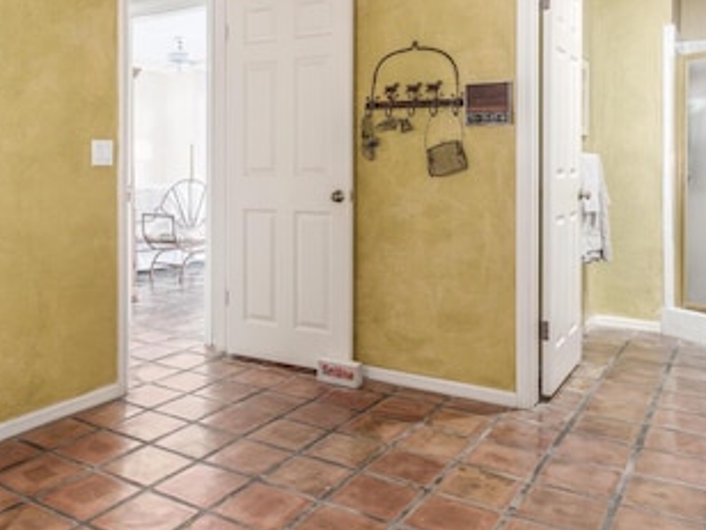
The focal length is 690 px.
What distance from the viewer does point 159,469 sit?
8.77 ft

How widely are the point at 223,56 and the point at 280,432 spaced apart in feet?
7.25

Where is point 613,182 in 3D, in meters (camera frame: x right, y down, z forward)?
(1.80, -0.61, 5.06)

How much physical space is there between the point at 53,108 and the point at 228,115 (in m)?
1.26

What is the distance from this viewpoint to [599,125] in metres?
5.03

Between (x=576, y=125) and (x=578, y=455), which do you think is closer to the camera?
(x=578, y=455)

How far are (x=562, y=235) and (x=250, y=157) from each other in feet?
5.76

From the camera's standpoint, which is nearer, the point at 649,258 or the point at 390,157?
the point at 390,157

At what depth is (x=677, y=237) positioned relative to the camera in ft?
16.1

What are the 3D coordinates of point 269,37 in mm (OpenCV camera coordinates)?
(-486, -1316, 3838)

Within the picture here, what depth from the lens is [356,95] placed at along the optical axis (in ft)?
12.2

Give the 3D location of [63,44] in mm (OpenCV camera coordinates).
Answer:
(-1315, -996, 2915)

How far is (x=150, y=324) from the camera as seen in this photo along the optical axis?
498 cm

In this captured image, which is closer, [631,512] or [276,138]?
[631,512]

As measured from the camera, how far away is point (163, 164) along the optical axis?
8.18 m

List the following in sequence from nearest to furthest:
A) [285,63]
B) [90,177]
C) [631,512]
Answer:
[631,512] → [90,177] → [285,63]

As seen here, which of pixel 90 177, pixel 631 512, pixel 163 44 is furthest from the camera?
pixel 163 44

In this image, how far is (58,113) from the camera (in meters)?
2.94

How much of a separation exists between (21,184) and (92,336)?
825mm

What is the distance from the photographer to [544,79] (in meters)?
3.39

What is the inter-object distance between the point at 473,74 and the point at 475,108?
0.17 metres

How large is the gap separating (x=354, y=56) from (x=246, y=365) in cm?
185

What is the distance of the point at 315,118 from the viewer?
12.4 ft
